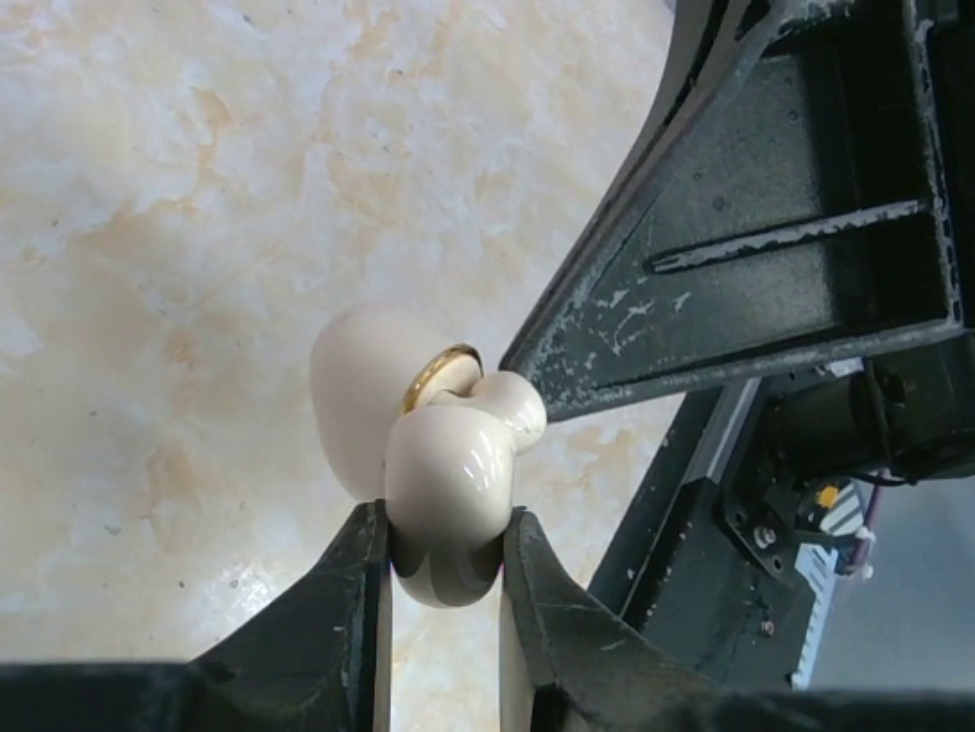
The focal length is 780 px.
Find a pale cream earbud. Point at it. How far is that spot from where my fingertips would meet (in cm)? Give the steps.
Where the fingertips would meet: pixel (444, 531), depth ≈ 14.9 cm
Pale cream earbud: pixel (429, 426), depth ≈ 12.2 cm
Forward = object depth − fingertip depth = 12.2 − 14.9 = -2.7 cm
Right of the fingertips ≈ -0.2 cm
Down from the fingertips ≈ -2.0 cm
Straight-line distance = √(forward² + right² + down²) = √((-2.7)² + (-0.2)² + (-2.0)²) = 3.4 cm
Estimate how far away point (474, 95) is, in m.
0.434
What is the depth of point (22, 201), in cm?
27.1
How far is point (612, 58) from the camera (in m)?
0.535
